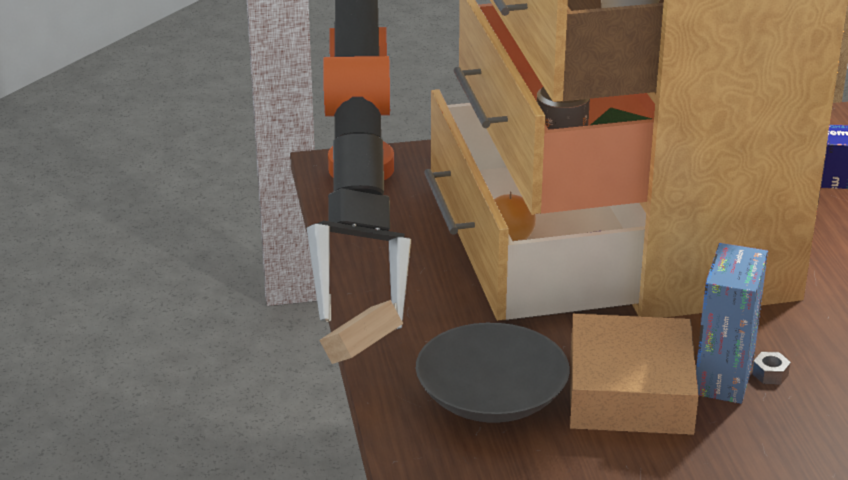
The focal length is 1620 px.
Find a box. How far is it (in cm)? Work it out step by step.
Location: (632, 374)
Edge pixels: (571, 371), (696, 377)
Size in pixels = sqrt((696 - 571)^2 + (377 - 371)^2) = 125 px
Physical size ≈ 14.6 cm
Depth = focal length * physical size / size in pixels = 1620 * 14.6 / 125 = 189.2 cm
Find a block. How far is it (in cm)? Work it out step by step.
Location: (361, 332)
Edge pixels: (327, 354), (395, 310)
Size in pixels = sqrt((395 - 327)^2 + (354 - 310)^2) = 81 px
Physical size ≈ 9.8 cm
Depth = focal length * physical size / size in pixels = 1620 * 9.8 / 81 = 196.0 cm
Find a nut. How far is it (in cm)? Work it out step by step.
Location: (771, 368)
Edge pixels: (753, 368), (789, 368)
Size in pixels = 789 - 753 = 36 px
Physical size ≈ 4.3 cm
Depth = focal length * physical size / size in pixels = 1620 * 4.3 / 36 = 193.5 cm
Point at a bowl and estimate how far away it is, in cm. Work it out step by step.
Location: (492, 371)
Edge pixels: (417, 373), (569, 373)
Size in pixels = 569 - 417 = 152 px
Physical size ≈ 18.2 cm
Depth = focal length * physical size / size in pixels = 1620 * 18.2 / 152 = 194.0 cm
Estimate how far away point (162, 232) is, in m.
3.949
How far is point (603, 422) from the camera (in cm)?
189.8
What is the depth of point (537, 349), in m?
1.990
